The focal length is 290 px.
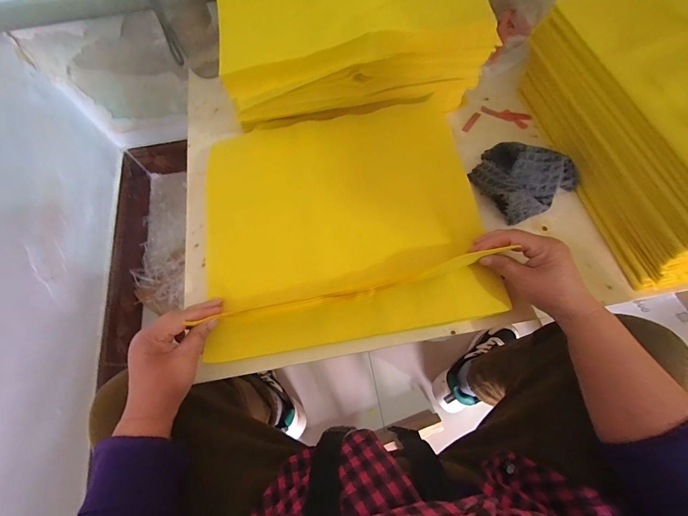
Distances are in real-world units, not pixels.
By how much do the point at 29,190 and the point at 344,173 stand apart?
66.4cm

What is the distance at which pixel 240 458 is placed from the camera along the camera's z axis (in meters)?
0.347

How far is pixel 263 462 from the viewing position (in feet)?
1.170

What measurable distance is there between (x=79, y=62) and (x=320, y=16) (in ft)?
2.136

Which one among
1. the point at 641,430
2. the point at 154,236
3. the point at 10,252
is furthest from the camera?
the point at 154,236

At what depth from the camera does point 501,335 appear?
2.433 feet

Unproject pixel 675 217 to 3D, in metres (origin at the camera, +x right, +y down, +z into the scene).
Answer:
(0.347, -0.043, 0.307)

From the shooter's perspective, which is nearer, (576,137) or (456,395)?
(576,137)

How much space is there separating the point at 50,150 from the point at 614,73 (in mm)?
1013

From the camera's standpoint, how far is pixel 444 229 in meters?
0.377

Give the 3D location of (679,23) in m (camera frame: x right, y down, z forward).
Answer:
(0.360, -0.252, 0.316)

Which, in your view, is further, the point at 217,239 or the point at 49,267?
the point at 49,267

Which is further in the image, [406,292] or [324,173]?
[324,173]

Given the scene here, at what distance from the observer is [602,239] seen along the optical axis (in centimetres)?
41.1

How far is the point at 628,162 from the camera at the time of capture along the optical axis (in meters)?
0.343

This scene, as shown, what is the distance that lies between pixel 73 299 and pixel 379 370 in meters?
0.713

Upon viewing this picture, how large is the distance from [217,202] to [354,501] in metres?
0.368

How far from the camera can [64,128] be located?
2.298 ft

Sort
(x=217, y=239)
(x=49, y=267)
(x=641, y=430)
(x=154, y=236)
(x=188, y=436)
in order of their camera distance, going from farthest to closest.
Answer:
1. (x=154, y=236)
2. (x=49, y=267)
3. (x=217, y=239)
4. (x=188, y=436)
5. (x=641, y=430)

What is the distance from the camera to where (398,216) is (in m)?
0.386

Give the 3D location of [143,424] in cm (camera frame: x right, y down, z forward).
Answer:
(-18.6, 15.5, 27.4)

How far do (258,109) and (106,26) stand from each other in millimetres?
494

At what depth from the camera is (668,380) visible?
270 millimetres
